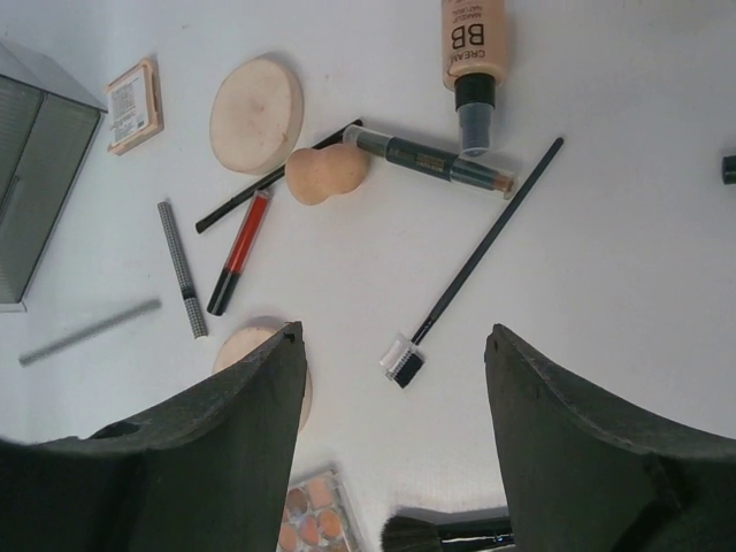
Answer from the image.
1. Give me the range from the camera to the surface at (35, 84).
about 46.6 centimetres
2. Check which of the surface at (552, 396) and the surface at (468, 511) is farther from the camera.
the surface at (468, 511)
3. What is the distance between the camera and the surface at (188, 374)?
about 42.5 centimetres
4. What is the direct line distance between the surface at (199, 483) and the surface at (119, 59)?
about 55.4 centimetres
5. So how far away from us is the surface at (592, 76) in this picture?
about 26.2 centimetres
